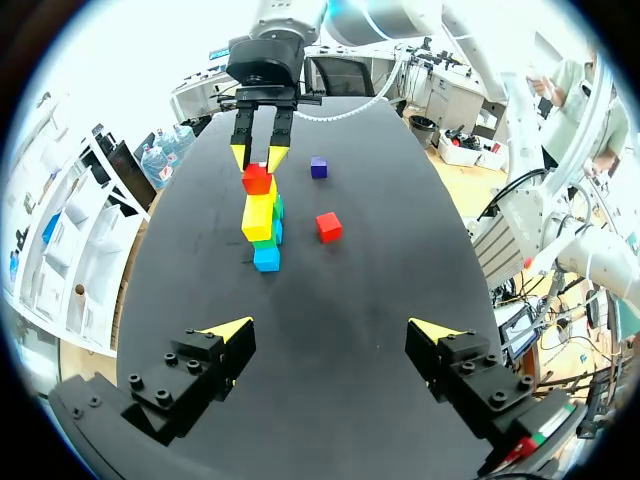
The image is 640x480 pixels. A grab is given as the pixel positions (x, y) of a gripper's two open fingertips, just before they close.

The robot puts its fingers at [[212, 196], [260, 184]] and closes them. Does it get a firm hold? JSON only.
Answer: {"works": false, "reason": "finger_hits_object"}

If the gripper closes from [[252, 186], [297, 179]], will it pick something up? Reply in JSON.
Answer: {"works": false, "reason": "finger_hits_object"}

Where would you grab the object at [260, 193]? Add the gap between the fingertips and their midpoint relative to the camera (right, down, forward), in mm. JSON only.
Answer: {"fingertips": [[232, 203], [292, 183]], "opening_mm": 84, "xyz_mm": [-87, -67, 259]}

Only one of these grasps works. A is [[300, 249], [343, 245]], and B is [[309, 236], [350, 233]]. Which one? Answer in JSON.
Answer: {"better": "B", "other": "slips"}

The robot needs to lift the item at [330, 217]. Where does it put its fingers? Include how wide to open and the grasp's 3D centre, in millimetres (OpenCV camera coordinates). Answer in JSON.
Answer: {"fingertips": [[312, 236], [343, 226]], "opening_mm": 52, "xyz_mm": [-2, -21, 327]}

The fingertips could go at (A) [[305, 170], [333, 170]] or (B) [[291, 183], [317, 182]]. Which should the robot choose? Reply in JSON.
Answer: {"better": "A", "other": "misses"}

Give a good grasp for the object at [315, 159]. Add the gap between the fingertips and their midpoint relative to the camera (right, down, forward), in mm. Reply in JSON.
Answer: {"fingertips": [[306, 171], [332, 170]], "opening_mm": 51, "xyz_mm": [-20, -148, 404]}

